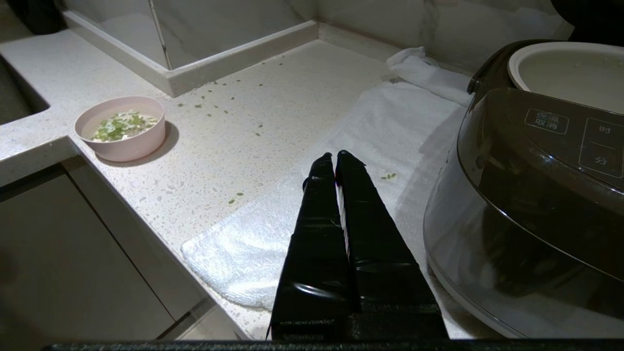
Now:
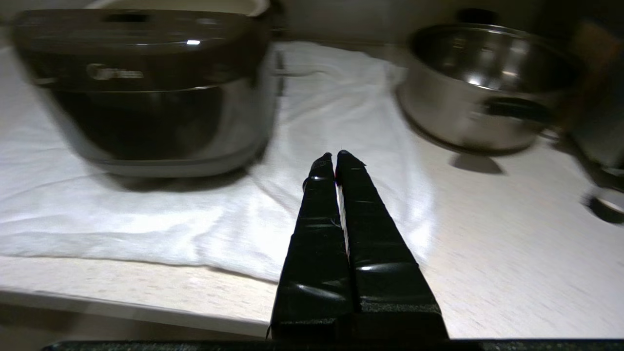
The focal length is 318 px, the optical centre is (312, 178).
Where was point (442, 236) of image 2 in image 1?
hidden
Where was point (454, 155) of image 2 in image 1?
hidden
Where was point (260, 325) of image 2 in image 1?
hidden
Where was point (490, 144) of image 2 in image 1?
hidden
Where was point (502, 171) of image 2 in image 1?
hidden
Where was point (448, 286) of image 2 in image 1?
hidden
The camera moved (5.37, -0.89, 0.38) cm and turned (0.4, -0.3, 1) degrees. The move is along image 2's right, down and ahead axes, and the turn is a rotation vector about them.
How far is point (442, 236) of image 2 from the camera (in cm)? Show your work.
In image 1: hidden, so can't triangulate
Depth by eye ≈ 37.3 cm
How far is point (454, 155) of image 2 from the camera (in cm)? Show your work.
In image 1: hidden, so can't triangulate
Depth by eye ≈ 47.1 cm
